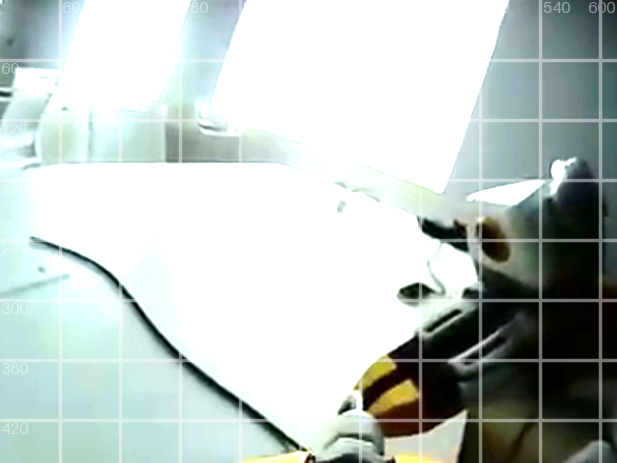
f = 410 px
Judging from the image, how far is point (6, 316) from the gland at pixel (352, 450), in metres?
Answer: That's roughly 0.49 metres.
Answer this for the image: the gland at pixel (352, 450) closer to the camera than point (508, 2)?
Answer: yes
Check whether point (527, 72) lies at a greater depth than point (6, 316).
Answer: yes
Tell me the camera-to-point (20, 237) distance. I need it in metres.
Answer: Maybe 0.59 metres.
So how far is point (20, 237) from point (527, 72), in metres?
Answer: About 2.44 metres, straight-line.
